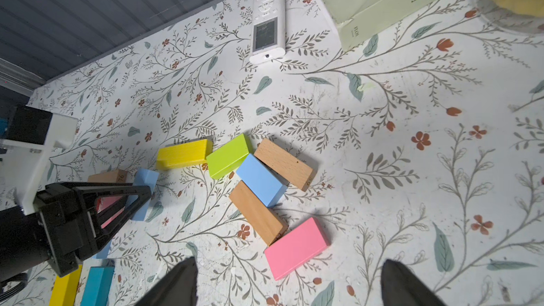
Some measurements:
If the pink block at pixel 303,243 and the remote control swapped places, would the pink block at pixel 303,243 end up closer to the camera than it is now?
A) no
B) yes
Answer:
A)
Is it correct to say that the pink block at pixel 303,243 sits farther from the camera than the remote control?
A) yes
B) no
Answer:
B)
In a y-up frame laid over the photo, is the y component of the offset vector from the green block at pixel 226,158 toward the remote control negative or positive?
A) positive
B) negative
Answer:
A)
